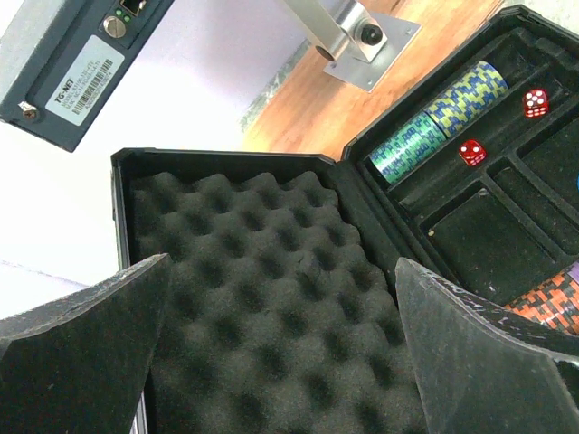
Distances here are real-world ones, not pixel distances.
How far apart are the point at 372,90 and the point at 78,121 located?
0.336 metres

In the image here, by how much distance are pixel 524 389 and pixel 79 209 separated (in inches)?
26.37

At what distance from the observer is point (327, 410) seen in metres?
0.233

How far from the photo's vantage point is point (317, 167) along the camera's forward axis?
40.7cm

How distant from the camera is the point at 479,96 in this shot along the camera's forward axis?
34.8 cm

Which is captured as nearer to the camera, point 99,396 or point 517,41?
point 99,396

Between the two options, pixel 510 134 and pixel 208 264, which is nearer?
pixel 208 264

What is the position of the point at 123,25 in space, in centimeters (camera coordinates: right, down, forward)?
(-9.2, -10.7, 21.9)

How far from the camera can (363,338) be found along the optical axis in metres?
0.275

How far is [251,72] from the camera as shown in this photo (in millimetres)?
610

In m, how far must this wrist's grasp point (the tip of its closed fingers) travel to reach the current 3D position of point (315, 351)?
0.131

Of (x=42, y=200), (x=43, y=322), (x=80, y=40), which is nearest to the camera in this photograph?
(x=43, y=322)

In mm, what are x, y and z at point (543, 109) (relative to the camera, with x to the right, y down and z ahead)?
(222, -94, 332)

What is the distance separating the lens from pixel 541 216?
310 mm

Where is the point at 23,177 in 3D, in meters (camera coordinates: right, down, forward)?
(-0.373, -0.055, 0.552)

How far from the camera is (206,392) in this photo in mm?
222

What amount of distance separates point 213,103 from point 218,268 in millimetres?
395

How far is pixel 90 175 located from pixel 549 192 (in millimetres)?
588

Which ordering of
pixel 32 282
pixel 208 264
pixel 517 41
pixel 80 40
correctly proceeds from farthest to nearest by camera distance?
1. pixel 32 282
2. pixel 517 41
3. pixel 208 264
4. pixel 80 40

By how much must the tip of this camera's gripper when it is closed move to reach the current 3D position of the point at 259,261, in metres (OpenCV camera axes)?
(-0.021, 0.017, 0.159)

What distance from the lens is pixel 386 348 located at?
27.4cm

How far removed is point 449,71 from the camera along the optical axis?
371 mm

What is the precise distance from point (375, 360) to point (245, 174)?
0.206 metres

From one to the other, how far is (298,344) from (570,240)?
221 millimetres

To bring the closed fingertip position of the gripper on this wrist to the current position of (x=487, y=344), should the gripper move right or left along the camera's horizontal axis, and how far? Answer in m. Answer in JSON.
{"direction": "right", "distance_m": 0.042}

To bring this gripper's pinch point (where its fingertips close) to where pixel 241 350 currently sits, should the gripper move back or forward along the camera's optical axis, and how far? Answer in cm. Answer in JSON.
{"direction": "forward", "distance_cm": 9.8}

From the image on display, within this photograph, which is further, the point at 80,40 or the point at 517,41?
the point at 517,41
